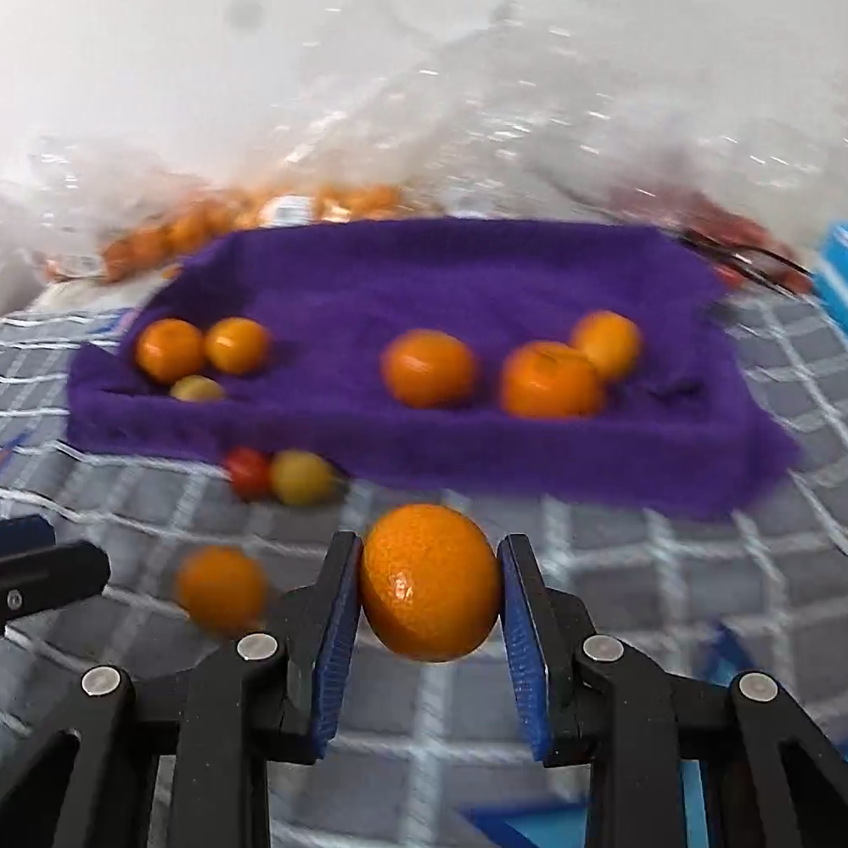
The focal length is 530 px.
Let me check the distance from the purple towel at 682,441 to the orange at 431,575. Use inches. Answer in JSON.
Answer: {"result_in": 5.3}
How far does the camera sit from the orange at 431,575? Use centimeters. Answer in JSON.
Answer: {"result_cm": 10.2}
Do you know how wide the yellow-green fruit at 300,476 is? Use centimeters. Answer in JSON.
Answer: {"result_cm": 2.9}
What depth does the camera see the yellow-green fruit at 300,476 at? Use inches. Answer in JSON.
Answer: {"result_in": 8.5}
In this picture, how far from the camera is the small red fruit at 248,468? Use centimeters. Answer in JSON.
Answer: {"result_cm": 22.0}
